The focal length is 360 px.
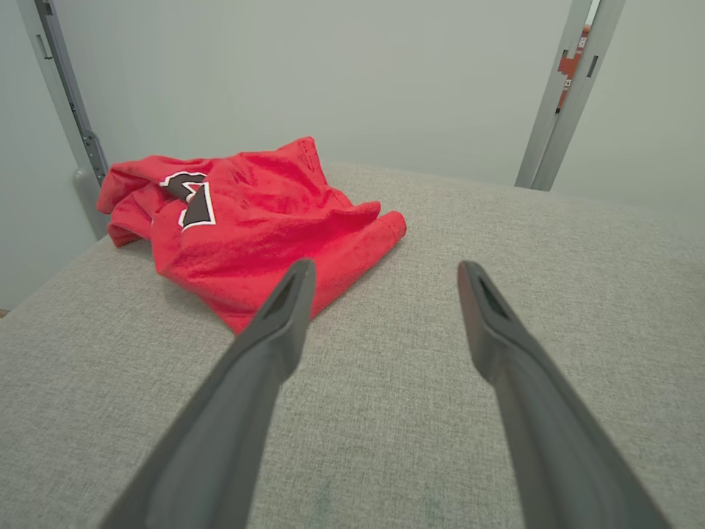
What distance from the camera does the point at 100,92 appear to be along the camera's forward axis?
2.549 ft

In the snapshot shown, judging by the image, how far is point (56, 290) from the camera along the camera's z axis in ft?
0.889

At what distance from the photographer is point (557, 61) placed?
577 mm

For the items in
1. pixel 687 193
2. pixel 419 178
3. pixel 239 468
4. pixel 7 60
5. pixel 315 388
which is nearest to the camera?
pixel 239 468

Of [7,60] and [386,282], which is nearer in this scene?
[386,282]

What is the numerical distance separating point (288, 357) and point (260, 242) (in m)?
0.170

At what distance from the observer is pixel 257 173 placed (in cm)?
33.3

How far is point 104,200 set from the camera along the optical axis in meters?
0.320

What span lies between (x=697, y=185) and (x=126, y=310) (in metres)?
0.930

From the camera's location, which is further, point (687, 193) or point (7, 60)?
point (687, 193)

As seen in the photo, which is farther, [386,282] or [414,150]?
[414,150]

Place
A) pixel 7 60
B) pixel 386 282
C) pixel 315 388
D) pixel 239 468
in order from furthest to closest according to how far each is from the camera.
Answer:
pixel 7 60 > pixel 386 282 > pixel 315 388 > pixel 239 468

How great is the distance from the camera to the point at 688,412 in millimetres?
188

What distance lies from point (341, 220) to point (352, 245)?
0.116 feet

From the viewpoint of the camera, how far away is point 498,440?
0.589 ft

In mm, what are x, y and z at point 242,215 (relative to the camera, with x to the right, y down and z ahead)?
(-75, -34, 250)

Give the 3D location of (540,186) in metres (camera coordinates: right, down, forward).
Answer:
(0.387, -0.162, 0.712)

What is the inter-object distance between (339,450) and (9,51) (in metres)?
0.702

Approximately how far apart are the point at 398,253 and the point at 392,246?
0.036ft

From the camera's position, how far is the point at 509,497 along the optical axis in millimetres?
161

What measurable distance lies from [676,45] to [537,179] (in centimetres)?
30.1

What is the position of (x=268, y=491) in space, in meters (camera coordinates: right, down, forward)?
(-0.038, 0.102, 0.165)

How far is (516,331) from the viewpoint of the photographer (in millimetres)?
76
